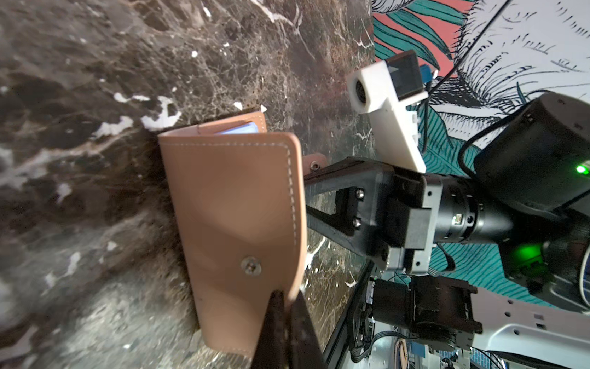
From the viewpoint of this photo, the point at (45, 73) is 0.077 metres away.
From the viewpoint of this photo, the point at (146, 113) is 0.108 metres away.
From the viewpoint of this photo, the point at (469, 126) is 0.566 metres away.
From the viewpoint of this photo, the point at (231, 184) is 0.093 metres away.
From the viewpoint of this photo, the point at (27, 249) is 0.076 metres away.
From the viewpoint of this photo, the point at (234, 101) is 0.158 metres away.
